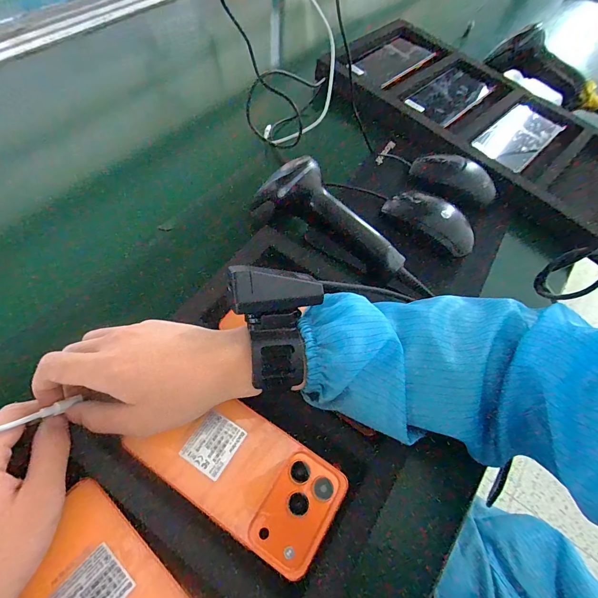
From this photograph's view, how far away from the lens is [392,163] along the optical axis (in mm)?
465

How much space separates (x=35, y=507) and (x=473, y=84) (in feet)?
2.31

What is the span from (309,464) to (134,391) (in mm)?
139

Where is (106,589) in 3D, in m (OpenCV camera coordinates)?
(-0.122, 0.183, 0.223)

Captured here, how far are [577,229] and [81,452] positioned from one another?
21.05 inches

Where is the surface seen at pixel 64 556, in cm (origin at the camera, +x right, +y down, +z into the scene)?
(-15.2, 16.7, 22.9)

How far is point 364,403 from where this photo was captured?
0.810 ft

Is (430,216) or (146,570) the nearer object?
(146,570)

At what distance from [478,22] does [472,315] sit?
1264 mm

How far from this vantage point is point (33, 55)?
1.791 feet

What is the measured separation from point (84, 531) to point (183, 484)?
0.07 m

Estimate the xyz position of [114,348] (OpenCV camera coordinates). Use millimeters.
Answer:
(-120, 32, 230)

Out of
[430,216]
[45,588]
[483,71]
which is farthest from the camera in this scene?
[483,71]

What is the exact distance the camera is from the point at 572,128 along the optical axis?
50.2 centimetres

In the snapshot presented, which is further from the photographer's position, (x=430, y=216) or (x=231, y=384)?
(x=430, y=216)

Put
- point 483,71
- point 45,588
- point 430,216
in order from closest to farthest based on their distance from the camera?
point 45,588 < point 430,216 < point 483,71

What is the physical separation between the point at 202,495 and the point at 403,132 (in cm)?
48.0

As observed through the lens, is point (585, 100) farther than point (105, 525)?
Yes

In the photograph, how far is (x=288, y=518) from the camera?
0.25 m

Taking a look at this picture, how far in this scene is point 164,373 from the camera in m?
0.23

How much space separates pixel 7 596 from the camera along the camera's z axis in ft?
0.61

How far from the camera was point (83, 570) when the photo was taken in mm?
226

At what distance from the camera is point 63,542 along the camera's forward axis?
0.23 m
